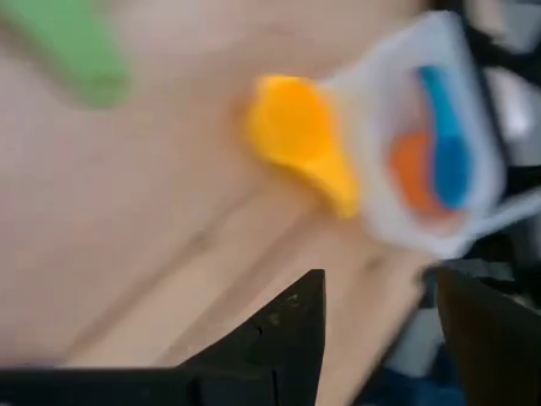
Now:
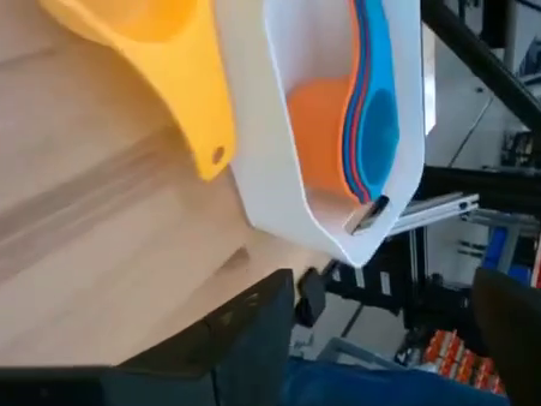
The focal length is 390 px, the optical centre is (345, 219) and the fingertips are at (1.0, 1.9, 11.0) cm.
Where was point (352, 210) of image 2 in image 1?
[447, 220]
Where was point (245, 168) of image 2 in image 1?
[369, 208]
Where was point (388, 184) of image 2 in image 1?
[468, 197]
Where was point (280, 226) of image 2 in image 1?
[398, 239]
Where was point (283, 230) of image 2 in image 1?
[398, 242]
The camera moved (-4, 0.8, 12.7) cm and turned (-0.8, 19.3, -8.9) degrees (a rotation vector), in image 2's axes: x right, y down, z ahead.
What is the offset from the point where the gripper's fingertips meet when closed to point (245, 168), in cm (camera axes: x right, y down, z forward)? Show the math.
Same point in image 1: (369, 208)
Lens distortion: small
Corrected for the turn = (369, 208) rotated by (0.8, -19.3, 8.9) degrees = (237, 195)
Disparity in y = 195 − 168 = 27 px
Pixels from centre = 195 − 219 = -24 px
Depth = (focal length × move down − pixels from centre × move ahead) / disparity = (390 × 0.8 − (-24) × 12.7) / 27 = (312 − (-304.8)) / 27 = 616.8 / 27 = 22.8 cm
Right of the camera = (x − centre x) × depth / focal length = (245 − 345) × 22.8 / 390 = -5.8 cm
Down from the camera = (y − centre y) × depth / focal length = (168 − 219) × 22.8 / 390 = -3.0 cm
Offset = (right, down, depth) − fingertips = (-5.8, -3.0, 22.8) − (1.0, 1.9, 11.0) = (-6.8, -4.9, 11.8) cm
Is that point where the fingertips would close? no
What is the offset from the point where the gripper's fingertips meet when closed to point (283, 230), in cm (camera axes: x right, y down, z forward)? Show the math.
Same point in image 1: (398, 242)
Lens distortion: small
Corrected for the turn = (398, 242) rotated by (0.8, -19.3, 8.9) degrees = (262, 234)
Disparity in x = 262 − 283 = -21 px
Pixels from centre = 262 − 345 = -83 px
Depth = (focal length × move right − pixels from centre × move ahead) / disparity = (390 × (-4) − (-83) × 12.7) / (-21) = (-1560 − (-1054.1)) / (-21) = -505.9 / (-21) = 24.1 cm
Right of the camera = (x − centre x) × depth / focal length = (283 − 345) × 24.1 / 390 = -3.8 cm
Down from the camera = (y − centre y) × depth / focal length = (230 − 219) × 24.1 / 390 = 0.7 cm
Offset = (right, down, depth) − fingertips = (-3.8, 0.7, 24.1) − (1.0, 1.9, 11.0) = (-4.8, -1.2, 13.1) cm
Is that point where the fingertips would close? no
